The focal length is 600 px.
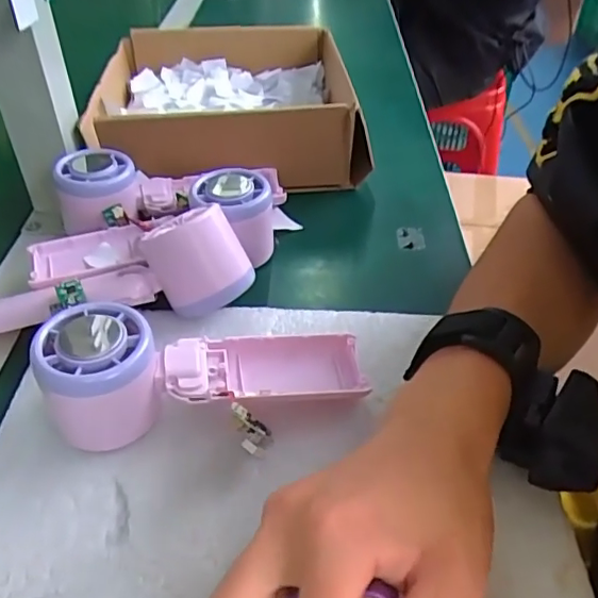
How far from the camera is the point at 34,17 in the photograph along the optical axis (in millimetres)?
384

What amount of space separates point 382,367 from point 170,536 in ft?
0.48

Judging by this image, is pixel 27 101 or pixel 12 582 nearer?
pixel 12 582

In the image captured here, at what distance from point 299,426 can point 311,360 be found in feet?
0.12

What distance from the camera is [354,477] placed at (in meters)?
0.21

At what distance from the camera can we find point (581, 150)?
0.31 metres

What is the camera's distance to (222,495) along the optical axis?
0.28 meters

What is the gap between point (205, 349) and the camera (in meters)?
0.32

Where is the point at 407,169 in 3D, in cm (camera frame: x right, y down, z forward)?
(9.5, -11.3, 52.2)

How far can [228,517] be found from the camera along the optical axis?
0.903 feet

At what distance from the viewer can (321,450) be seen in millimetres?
301

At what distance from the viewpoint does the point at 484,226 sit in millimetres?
1175

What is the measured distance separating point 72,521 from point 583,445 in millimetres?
231

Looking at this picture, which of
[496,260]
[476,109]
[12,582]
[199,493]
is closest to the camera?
[12,582]

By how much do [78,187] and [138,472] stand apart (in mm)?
211

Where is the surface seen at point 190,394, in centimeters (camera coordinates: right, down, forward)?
(-5.4, 4.7, 29.6)

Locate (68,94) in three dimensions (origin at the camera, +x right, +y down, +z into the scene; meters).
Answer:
(-0.170, -0.151, 0.439)

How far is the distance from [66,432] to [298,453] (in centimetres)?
11.8

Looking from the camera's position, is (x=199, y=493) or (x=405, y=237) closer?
(x=199, y=493)

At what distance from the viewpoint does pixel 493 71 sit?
1.38 m

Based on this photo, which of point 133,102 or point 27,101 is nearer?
point 27,101

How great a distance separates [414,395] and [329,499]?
8.4cm

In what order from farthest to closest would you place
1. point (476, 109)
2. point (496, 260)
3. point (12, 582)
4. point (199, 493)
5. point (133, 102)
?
point (476, 109), point (133, 102), point (496, 260), point (199, 493), point (12, 582)
